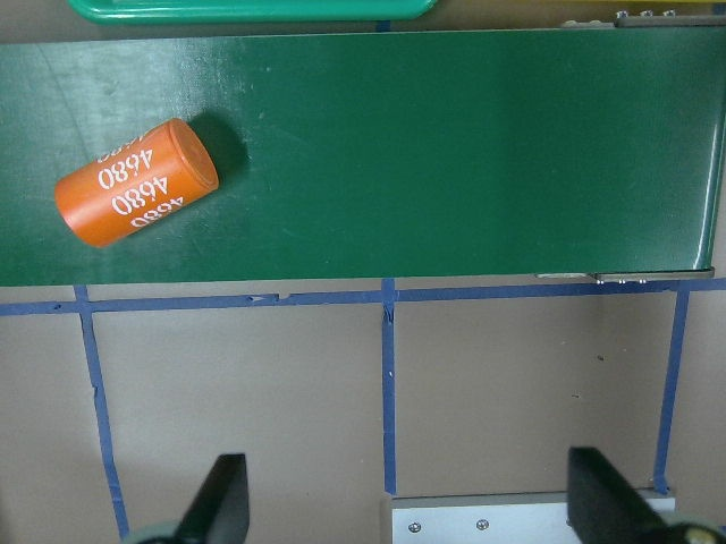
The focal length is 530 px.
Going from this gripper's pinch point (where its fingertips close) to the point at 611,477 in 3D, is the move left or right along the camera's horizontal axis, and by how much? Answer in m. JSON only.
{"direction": "right", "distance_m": 0.047}

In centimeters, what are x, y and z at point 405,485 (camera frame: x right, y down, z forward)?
(3.6, 18.9, 46.7)

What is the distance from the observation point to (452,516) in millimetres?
466

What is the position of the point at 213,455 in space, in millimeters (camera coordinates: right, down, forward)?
(-131, 159, 458)

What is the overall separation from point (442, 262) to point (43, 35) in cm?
32.2

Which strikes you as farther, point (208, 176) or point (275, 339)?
point (275, 339)

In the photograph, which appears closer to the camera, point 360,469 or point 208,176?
point 208,176

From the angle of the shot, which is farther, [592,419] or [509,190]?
[592,419]

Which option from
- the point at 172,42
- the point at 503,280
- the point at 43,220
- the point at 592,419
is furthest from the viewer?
the point at 592,419

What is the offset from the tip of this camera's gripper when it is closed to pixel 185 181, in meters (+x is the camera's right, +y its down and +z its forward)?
(-0.116, -0.110, 0.146)

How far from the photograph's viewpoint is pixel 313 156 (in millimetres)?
331

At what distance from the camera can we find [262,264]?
0.348 meters

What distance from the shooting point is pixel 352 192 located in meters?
0.336

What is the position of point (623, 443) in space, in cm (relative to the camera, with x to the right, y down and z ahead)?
(22.4, 14.9, 45.7)

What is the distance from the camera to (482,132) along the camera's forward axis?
0.327 meters

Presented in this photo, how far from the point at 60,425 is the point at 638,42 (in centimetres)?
52.0

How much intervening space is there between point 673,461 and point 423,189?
0.345 metres

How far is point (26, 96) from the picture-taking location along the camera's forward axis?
0.322 m

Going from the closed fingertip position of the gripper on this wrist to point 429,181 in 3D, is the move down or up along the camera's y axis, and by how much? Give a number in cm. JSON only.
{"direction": "up", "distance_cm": 11.5}

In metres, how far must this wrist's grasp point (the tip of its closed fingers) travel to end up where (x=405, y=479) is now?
0.331

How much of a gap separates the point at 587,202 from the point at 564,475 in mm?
260

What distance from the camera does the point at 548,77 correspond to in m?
0.319

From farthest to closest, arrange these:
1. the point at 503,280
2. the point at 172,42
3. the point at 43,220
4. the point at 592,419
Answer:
1. the point at 592,419
2. the point at 503,280
3. the point at 43,220
4. the point at 172,42

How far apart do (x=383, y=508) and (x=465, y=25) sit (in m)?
0.401

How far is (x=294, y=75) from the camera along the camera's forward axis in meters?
0.318

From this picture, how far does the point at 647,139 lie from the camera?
0.329 m

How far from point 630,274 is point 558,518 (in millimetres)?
248
